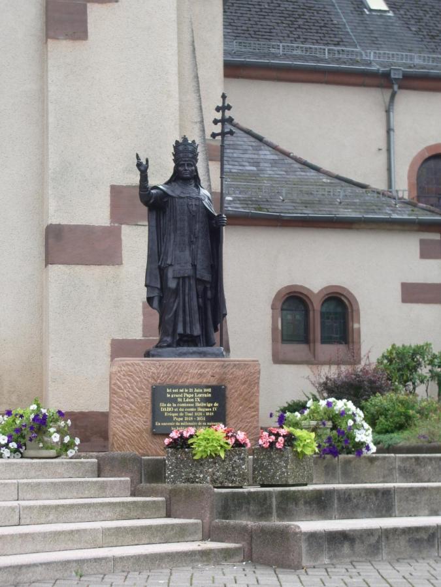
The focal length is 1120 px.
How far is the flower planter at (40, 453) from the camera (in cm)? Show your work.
Opposite edges: (22, 453), (57, 453)
Real size ≈ 35.6 cm
Apparent size = 57 − 22 = 35 px
Distance from the camera = focal length × real size / apparent size = 1120 × 35.6 / 35 = 1139.2 cm
